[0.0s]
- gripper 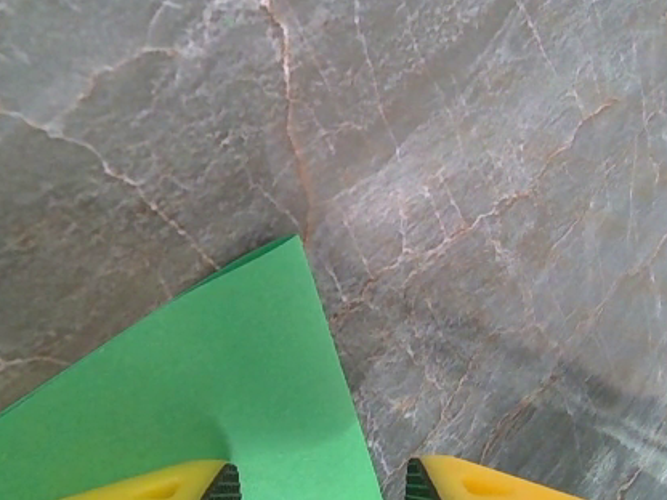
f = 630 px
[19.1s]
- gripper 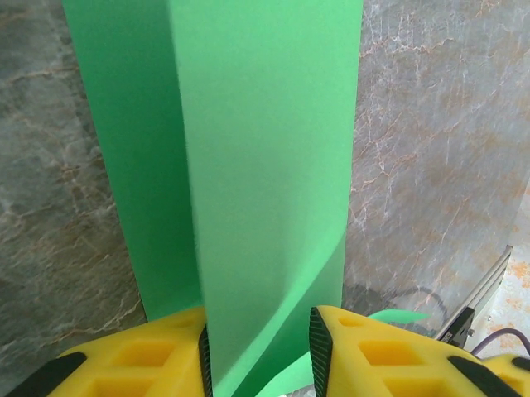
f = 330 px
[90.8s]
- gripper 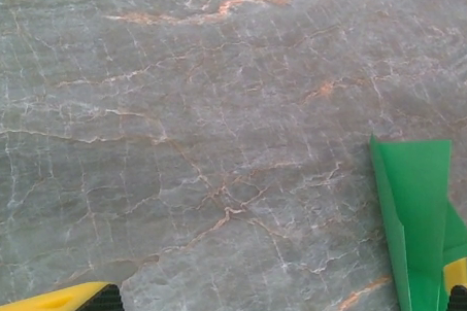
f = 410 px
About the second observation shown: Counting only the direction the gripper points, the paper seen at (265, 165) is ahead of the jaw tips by 26 mm.
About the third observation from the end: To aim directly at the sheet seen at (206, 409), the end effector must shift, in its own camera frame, up.
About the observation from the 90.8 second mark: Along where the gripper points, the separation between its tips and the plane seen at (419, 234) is 188 mm.
